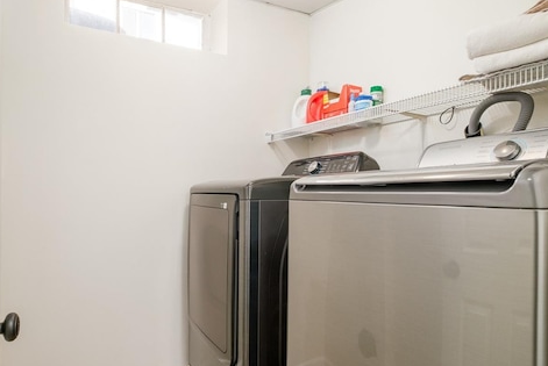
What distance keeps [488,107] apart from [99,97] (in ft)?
6.14

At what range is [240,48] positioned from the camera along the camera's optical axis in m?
2.29

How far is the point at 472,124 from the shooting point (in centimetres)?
146

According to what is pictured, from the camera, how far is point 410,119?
74.8 inches

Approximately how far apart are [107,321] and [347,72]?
2.09 metres

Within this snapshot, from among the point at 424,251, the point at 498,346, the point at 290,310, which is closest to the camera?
the point at 498,346

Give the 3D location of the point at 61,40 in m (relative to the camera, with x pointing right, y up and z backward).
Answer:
(-1.13, 0.76, -1.73)

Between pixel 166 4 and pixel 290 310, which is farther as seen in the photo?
pixel 166 4

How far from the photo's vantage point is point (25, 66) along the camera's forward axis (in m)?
1.63

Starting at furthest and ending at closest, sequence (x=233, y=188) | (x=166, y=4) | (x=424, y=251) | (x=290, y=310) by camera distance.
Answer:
(x=166, y=4) → (x=233, y=188) → (x=290, y=310) → (x=424, y=251)

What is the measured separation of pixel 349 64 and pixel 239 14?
808 millimetres

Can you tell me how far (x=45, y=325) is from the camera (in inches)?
64.9

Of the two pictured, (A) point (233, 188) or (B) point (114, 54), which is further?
(B) point (114, 54)

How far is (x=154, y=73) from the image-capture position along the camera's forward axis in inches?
78.3

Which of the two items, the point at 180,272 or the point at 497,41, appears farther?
the point at 180,272

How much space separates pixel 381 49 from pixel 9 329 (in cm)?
211

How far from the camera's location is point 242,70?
2.30 metres

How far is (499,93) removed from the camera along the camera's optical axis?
55.5 inches

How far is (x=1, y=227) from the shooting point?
154 centimetres

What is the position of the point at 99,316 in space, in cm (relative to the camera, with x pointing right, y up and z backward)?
(-97, -74, -179)

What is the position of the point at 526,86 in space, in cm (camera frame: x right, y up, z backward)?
(88, 34, -127)

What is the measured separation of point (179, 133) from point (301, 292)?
1324mm

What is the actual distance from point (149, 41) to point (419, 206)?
1.83 m
